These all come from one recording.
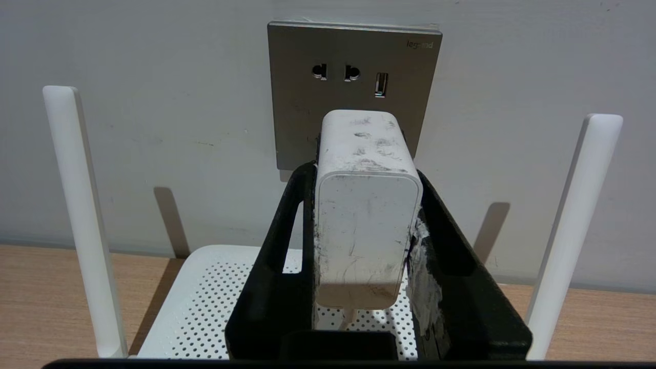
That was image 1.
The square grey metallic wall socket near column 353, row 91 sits 6.9 inches from the camera.
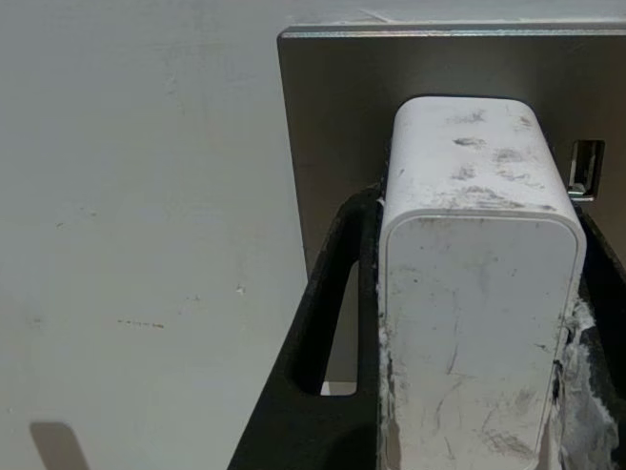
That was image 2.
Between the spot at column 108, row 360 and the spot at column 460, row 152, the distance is 4.7 inches.
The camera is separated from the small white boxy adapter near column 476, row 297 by 3.6 inches.
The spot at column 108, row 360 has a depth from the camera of 7.0 inches.
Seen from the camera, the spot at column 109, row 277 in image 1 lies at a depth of 6.6 inches.
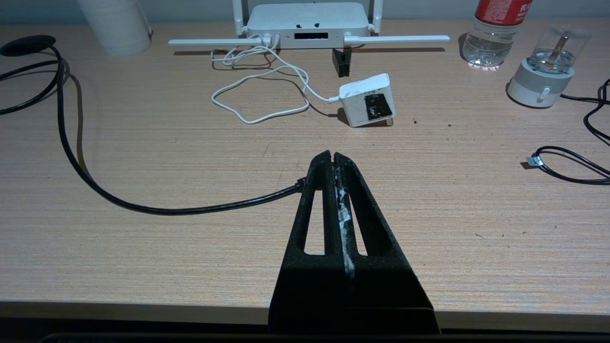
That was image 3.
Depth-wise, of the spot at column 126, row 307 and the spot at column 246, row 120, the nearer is the spot at column 126, row 307.
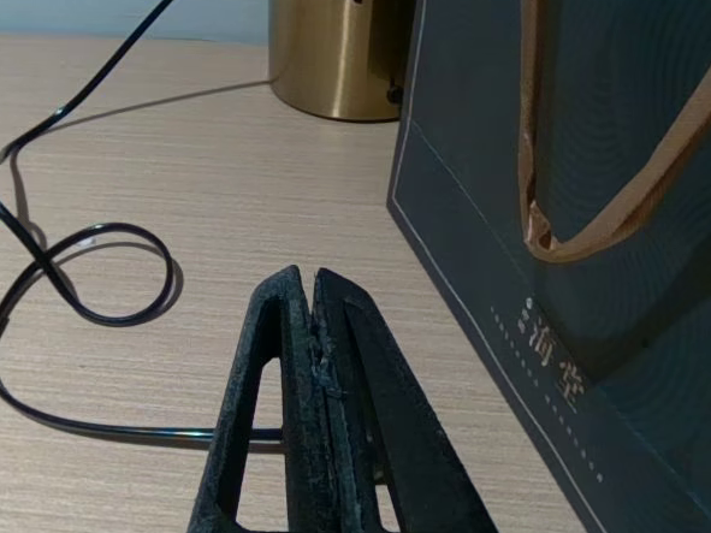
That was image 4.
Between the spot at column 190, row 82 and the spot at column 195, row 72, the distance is 0.5 inches.
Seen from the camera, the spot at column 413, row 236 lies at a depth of 14.8 inches.
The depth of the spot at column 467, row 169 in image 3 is 13.4 inches.
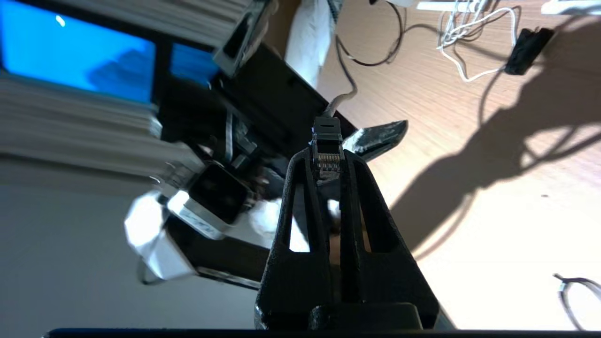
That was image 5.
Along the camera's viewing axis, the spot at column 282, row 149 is 9.1 inches out.
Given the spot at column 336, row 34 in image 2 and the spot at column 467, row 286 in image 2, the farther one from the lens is the spot at column 336, row 34 in image 2.
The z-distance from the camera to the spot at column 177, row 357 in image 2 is 6.7 inches.
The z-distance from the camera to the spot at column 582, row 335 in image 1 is 9.9 inches.
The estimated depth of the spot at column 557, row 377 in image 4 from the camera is 10.8 inches.
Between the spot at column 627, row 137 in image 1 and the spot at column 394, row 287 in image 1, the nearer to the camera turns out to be the spot at column 394, row 287 in image 1.
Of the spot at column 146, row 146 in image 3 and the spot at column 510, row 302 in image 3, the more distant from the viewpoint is the spot at column 146, row 146 in image 3.
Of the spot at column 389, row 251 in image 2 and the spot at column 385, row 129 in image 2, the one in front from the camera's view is the spot at column 389, row 251 in image 2.
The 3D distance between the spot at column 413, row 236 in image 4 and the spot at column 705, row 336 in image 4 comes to 7.3 inches.
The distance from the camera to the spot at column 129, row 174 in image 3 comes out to 13.6 inches.
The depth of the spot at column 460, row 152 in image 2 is 3.9 inches.
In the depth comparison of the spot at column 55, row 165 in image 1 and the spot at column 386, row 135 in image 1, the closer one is the spot at column 386, row 135 in image 1.
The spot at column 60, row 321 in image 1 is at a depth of 9.0 inches.
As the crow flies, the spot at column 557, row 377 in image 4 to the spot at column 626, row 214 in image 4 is 3.8 inches.
